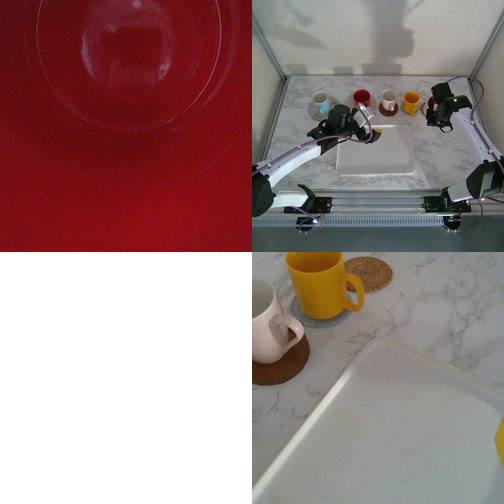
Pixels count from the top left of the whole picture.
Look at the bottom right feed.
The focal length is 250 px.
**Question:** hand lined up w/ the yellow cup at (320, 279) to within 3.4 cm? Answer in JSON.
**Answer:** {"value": false}

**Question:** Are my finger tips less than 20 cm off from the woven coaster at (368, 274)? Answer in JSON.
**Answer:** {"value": false}

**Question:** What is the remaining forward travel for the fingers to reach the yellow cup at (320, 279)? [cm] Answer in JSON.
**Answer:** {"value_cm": 26.5}

